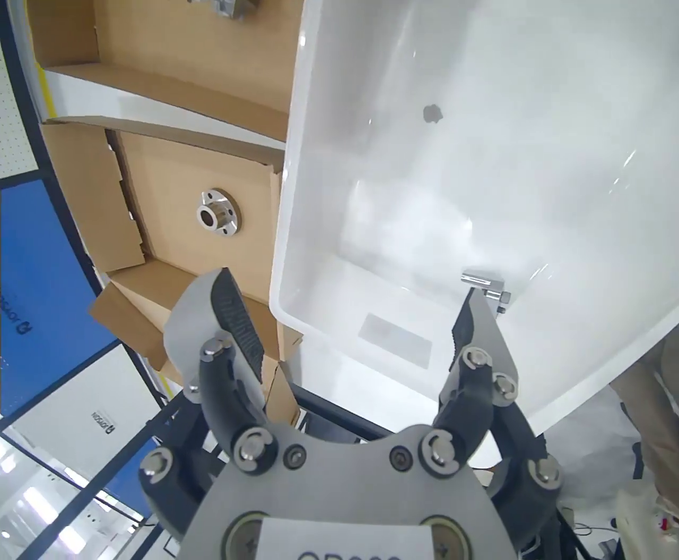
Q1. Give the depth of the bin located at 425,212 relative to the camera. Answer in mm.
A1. Maybe 207 millimetres.

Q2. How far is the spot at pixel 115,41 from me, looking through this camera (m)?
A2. Its depth is about 0.219 metres.

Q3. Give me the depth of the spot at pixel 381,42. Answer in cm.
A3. 15.8 centimetres or so.

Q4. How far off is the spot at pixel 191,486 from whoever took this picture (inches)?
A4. I'd estimate 2.6 inches.

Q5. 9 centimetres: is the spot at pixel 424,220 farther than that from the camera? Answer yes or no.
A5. Yes

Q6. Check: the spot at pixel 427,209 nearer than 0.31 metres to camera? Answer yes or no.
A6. Yes

